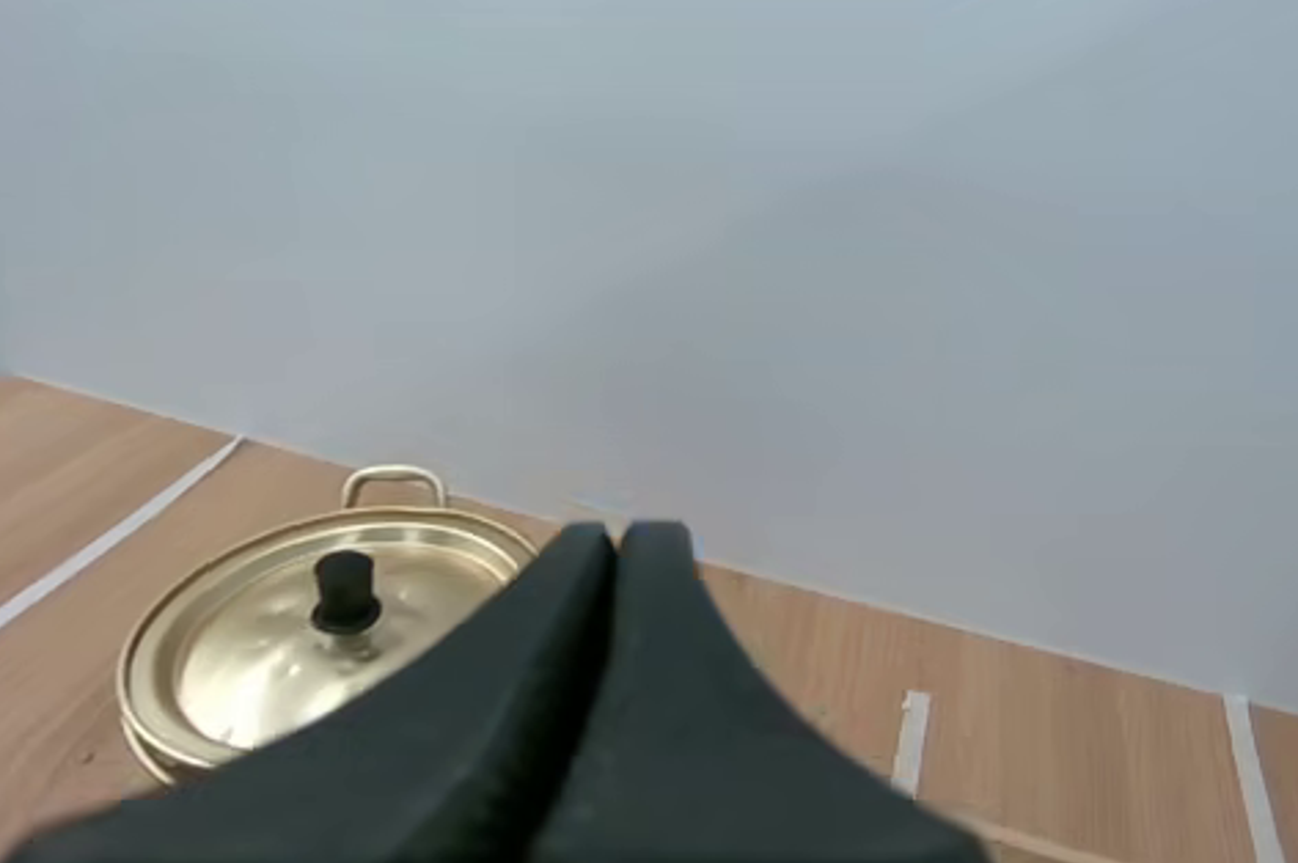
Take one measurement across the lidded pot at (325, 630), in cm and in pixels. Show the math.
Actual size ≈ 16.5 cm
Opposite edges: (123, 724), (472, 514)
Size in pixels = √((472 − 123)² + (724 − 514)²) = 407 px
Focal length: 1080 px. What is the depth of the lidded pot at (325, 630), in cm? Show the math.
Depth = focal length × actual size / size in pixels = 1080 × 16.5 / 407 = 43.8 cm
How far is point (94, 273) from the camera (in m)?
0.675
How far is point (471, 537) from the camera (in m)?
0.499
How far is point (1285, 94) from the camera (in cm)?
45.6
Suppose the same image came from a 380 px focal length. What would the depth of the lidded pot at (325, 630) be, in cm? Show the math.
Depth = focal length × actual size / size in pixels = 380 × 16.5 / 407 = 15.4 cm
